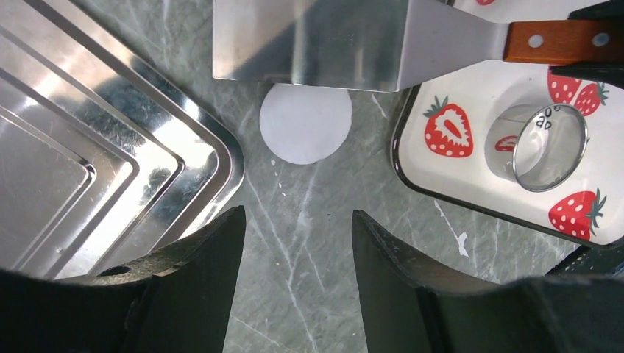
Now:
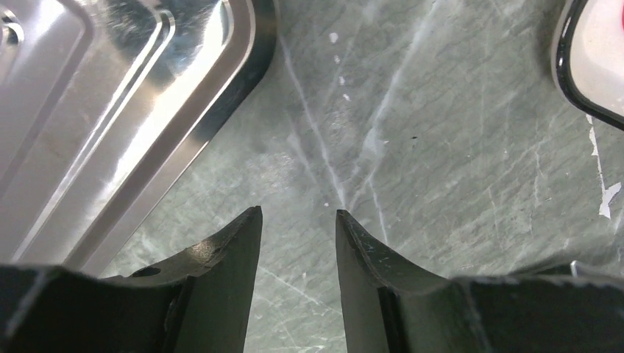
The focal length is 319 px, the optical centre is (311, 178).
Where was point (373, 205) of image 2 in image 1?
[309, 261]
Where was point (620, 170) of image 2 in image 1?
[462, 224]
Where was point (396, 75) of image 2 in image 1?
[311, 180]
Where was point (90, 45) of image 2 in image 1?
[131, 176]
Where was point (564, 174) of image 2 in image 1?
[429, 230]
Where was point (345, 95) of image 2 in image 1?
[283, 193]
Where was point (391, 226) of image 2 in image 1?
[324, 276]
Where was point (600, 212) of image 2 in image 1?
[461, 253]
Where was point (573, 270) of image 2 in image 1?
hidden
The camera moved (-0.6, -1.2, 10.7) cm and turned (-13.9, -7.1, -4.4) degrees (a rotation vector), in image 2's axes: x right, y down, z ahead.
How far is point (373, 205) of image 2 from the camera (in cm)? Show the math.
Match in image 1: (309, 261)
Lens distortion: small
Corrected for the turn = (309, 261) rotated by (13.9, 7.1, 4.4) degrees = (345, 183)
Shift in x = 345 - 373 = -28 px
Pixels from centre = 345 - 311 = 34 px
Depth = (focal length × move right - pixels from centre × move ahead) / shift = (319 × (-0.6) - 34 × 10.7) / (-28) = (-191.4 - 363.8) / (-28) = -555.2 / (-28) = 19.8 cm
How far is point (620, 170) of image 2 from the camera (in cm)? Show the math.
Match in image 1: (462, 224)
Lens distortion: small
Corrected for the turn = (462, 224) rotated by (13.9, 7.1, 4.4) degrees = (511, 160)
Shift in x = 511 - 620 = -109 px
Pixels from centre = 511 - 311 = 200 px
Depth = (focal length × move right - pixels from centre × move ahead) / shift = (319 × (-0.6) - 200 × 10.7) / (-109) = (-191.4 - 2140) / (-109) = -2331.4 / (-109) = 21.4 cm
